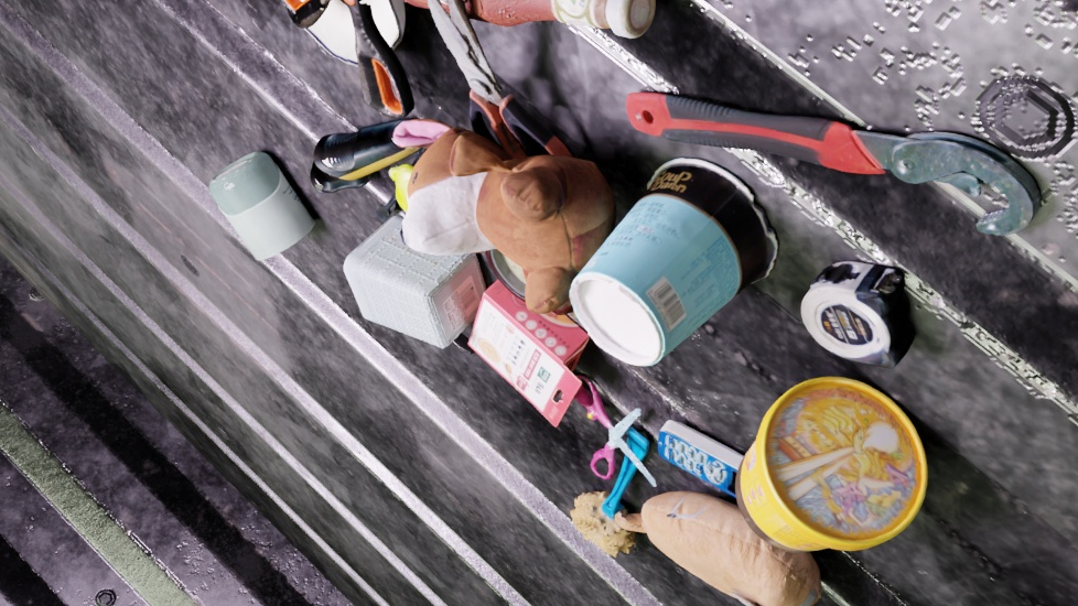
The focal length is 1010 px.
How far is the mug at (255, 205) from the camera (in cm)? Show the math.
Endpoints: (232, 162), (288, 248)
Physical span ~ 12.1 cm
Apparent span = sqrt((288 - 232)**2 + (248 - 162)**2) = 103 px
Distance = focal length * physical span / apparent span = 1010 * 12.1 / 103 = 118.7 cm
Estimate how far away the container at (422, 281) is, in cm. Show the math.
Endpoints: (348, 254), (473, 320)
Physical span ~ 14.2 cm
Apparent span = sqrt((473 - 348)**2 + (320 - 254)**2) = 141 px
Distance = focal length * physical span / apparent span = 1010 * 14.2 / 141 = 101.7 cm
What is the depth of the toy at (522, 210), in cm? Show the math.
Endpoints: (417, 161), (594, 252)
Physical span ~ 15.1 cm
Apparent span = sqrt((594 - 417)**2 + (252 - 161)**2) = 199 px
Distance = focal length * physical span / apparent span = 1010 * 15.1 / 199 = 76.6 cm
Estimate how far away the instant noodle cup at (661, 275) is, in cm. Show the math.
Endpoints: (580, 326), (750, 190)
Physical span ~ 15.1 cm
Apparent span = sqrt((750 - 580)**2 + (326 - 190)**2) = 218 px
Distance = focal length * physical span / apparent span = 1010 * 15.1 / 218 = 70.0 cm
